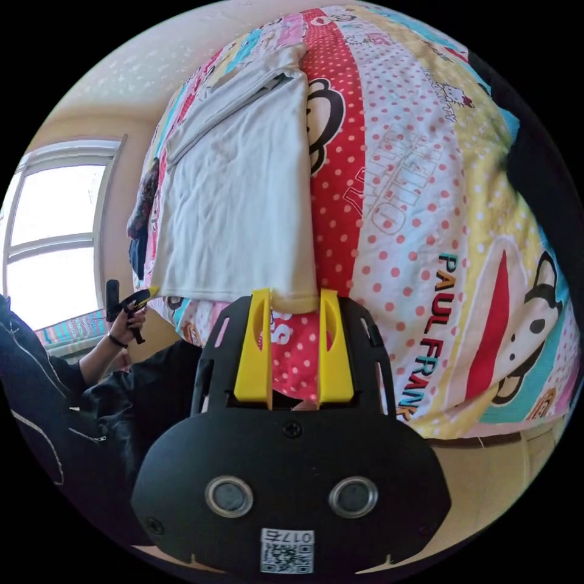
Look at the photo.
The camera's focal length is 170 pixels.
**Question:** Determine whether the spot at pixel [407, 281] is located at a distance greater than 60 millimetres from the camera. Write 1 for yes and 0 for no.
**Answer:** 1

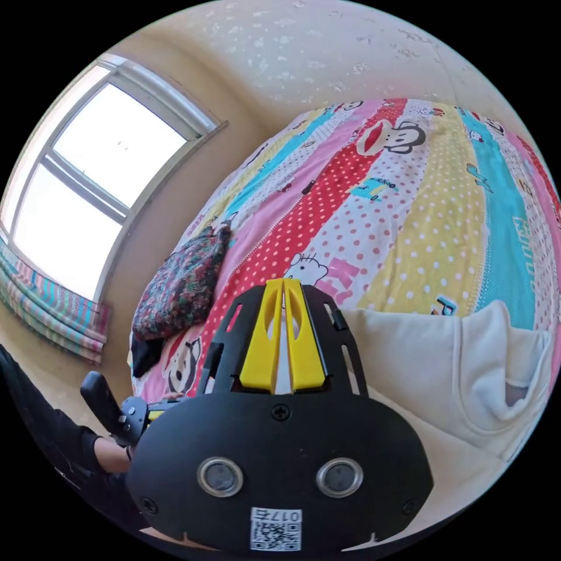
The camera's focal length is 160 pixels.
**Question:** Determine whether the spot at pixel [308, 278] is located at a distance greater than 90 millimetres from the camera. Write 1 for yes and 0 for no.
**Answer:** 1

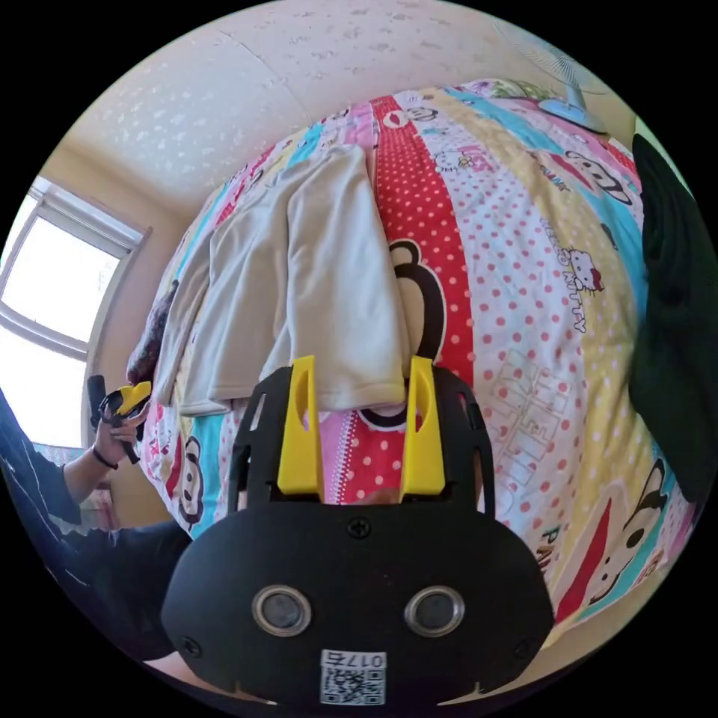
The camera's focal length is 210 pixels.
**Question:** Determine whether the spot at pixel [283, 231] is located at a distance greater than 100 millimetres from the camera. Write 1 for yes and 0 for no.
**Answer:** 1

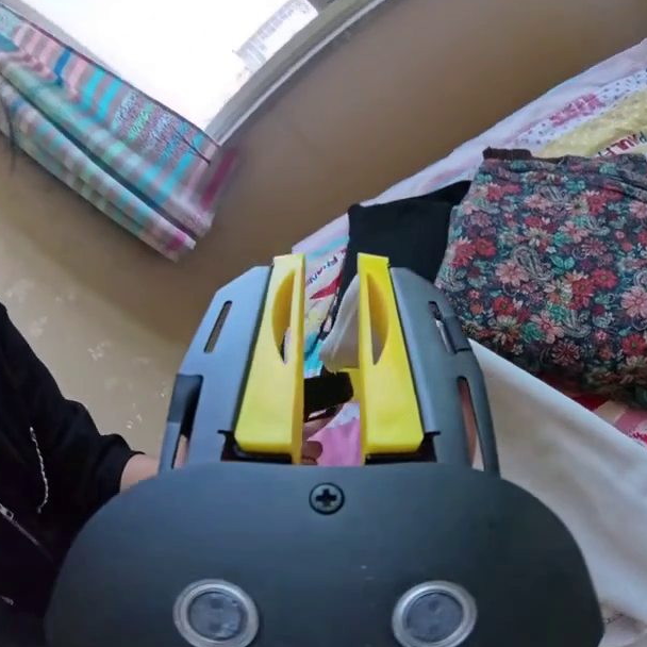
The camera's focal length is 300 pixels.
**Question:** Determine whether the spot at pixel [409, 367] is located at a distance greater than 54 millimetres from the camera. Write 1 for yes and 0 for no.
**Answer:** 1

